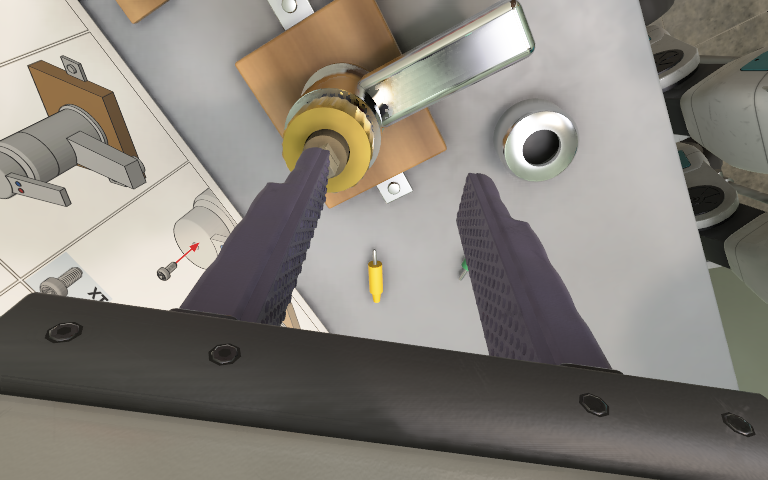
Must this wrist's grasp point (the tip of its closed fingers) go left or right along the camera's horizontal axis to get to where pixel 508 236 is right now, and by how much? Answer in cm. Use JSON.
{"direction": "right", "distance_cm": 3.5}

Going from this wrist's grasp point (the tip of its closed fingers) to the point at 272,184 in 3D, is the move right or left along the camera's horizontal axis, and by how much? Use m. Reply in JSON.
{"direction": "left", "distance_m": 0.042}

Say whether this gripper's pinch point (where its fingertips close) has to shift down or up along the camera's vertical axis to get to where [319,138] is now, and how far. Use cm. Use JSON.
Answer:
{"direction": "up", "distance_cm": 2.5}

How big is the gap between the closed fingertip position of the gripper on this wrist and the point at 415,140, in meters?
0.133

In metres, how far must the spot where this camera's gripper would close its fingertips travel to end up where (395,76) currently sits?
0.089

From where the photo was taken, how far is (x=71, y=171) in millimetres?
289

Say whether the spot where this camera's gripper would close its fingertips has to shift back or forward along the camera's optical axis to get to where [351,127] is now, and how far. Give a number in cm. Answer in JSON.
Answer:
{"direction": "forward", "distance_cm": 2.4}

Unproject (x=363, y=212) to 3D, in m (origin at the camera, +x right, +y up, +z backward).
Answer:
(-0.017, 0.022, -0.377)

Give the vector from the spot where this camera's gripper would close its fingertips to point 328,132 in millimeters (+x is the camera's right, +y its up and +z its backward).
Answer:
(-32, 29, -22)

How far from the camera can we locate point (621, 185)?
36.2cm

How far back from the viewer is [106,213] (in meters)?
0.301

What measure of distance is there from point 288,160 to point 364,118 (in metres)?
0.045

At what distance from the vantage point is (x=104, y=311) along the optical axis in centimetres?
7.6

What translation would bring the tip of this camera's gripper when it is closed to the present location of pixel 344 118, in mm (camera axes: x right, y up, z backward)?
(-24, 36, -22)

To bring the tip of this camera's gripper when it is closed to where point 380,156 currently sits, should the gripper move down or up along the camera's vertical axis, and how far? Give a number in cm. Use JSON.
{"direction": "up", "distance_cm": 3.6}

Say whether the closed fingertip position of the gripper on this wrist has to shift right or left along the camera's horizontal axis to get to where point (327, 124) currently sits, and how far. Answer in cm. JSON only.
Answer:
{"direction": "left", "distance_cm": 3.3}

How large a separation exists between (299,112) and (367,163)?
0.137 feet

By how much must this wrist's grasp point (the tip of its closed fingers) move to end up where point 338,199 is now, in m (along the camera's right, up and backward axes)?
(-0.039, 0.007, -0.146)

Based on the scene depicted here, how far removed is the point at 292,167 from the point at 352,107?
0.044 metres

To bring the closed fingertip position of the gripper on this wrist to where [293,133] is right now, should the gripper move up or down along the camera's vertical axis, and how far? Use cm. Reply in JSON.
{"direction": "up", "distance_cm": 2.9}
